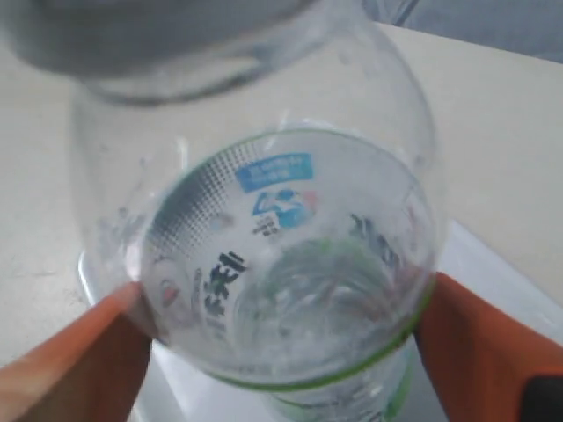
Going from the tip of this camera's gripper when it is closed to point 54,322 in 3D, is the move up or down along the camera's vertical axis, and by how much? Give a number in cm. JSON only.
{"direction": "down", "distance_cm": 3.9}

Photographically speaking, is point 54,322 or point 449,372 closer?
point 449,372

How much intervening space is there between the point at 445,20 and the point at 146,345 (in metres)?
0.45

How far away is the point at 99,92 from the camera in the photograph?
1.225 feet

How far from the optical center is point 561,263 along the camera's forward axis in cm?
21.9

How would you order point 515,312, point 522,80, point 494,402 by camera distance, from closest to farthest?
point 494,402 → point 515,312 → point 522,80

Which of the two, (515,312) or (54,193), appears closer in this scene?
(515,312)

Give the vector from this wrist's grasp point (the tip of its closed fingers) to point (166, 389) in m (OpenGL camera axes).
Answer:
(-0.058, -0.063, -0.095)

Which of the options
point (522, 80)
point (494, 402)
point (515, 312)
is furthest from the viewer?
point (522, 80)

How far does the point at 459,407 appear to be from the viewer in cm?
8.5

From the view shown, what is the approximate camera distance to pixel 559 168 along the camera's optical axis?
9.95 inches

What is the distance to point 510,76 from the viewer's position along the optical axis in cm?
30.0

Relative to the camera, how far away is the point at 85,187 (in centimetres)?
31.2

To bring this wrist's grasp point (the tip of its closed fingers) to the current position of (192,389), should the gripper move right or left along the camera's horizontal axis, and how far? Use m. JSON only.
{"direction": "left", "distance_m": 0.045}

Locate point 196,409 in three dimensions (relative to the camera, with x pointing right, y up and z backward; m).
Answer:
(-0.040, -0.102, -0.208)

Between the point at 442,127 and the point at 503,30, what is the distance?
0.20 metres

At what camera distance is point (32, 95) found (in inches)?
15.51

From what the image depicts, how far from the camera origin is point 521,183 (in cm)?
25.1

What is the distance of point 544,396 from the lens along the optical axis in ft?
0.20

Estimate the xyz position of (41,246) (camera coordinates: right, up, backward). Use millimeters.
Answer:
(-156, -34, -286)

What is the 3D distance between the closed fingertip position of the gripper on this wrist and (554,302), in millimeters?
157

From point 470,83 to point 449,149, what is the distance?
6.0 cm

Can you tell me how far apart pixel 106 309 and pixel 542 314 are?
0.20m

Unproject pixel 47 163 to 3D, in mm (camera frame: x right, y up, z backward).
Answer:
(-179, 23, -335)

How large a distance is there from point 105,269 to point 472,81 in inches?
10.78

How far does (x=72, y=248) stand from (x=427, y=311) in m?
0.25
